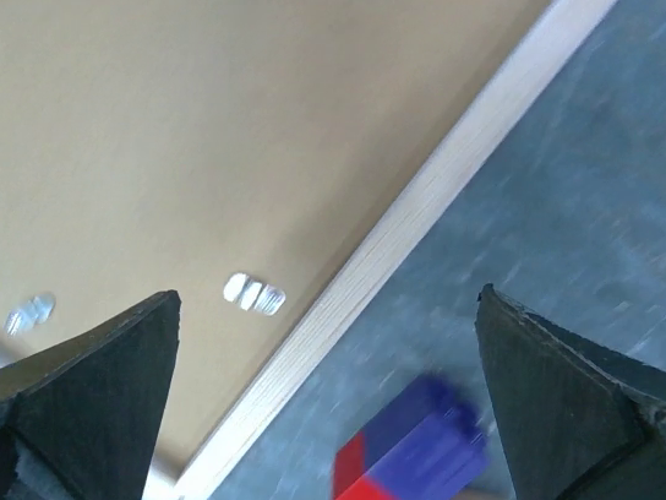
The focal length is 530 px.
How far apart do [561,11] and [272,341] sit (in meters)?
0.161

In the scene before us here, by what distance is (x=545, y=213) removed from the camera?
206mm

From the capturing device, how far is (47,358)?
0.095 metres

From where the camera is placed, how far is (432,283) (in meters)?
0.216

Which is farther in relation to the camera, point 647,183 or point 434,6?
point 647,183

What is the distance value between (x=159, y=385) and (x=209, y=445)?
4.36 inches

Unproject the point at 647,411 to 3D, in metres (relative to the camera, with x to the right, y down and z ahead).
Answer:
(0.041, 0.021, 0.069)

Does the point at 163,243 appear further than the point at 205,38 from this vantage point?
Yes

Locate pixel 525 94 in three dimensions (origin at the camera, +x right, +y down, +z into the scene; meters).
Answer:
(0.068, -0.055, 0.186)

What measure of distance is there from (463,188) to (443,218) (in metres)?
0.014

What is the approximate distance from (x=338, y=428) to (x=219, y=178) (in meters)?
0.120

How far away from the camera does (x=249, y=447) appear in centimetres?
22.9

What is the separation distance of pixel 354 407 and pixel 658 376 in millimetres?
160

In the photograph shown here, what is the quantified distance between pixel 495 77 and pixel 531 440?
12.7 cm

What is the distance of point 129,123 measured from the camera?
0.639 feet

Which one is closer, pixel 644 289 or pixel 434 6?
pixel 434 6

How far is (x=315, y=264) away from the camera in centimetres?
20.7

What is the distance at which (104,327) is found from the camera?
0.113 metres

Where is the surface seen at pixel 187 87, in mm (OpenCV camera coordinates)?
(-53, -59, 191)

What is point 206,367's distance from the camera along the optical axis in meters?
0.220

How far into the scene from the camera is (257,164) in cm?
19.7
